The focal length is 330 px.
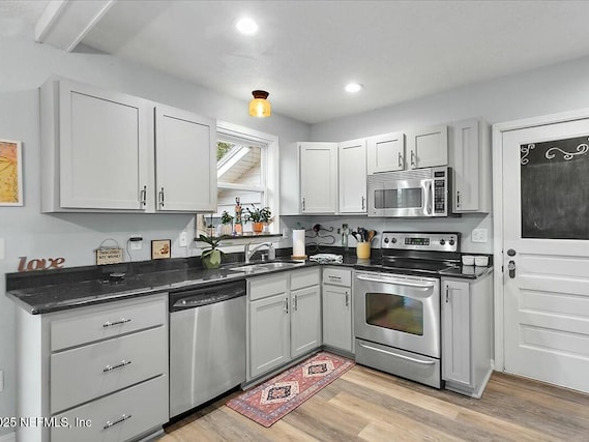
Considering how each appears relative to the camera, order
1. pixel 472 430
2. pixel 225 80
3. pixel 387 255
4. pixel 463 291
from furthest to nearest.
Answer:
pixel 387 255 → pixel 225 80 → pixel 463 291 → pixel 472 430

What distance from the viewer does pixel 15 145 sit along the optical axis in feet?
6.94

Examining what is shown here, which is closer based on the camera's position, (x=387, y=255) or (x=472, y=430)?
(x=472, y=430)

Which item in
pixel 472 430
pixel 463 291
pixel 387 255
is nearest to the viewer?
pixel 472 430

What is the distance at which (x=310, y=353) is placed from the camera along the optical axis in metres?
3.25

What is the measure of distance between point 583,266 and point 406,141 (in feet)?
5.76

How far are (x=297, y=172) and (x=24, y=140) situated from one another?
2.36 meters

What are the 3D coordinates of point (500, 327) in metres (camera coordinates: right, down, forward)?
(1.84, 0.95, 2.88)

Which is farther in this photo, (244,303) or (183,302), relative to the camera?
(244,303)

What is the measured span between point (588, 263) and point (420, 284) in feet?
4.20

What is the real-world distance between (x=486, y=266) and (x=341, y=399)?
166 centimetres

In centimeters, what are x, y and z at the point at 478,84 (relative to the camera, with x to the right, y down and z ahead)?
(172, -127, 301)

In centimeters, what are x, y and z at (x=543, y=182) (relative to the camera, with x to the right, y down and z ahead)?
(208, -32, 267)

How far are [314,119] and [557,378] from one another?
11.6 feet

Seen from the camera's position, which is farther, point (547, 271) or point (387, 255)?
point (387, 255)

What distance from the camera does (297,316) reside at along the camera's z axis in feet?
10.1

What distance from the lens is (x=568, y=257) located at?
2559mm

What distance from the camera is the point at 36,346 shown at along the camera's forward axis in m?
1.71

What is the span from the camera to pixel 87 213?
2.38 metres

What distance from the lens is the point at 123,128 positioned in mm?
2289

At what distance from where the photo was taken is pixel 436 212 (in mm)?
2843

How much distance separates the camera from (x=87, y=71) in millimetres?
2412

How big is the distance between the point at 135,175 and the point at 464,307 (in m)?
2.59
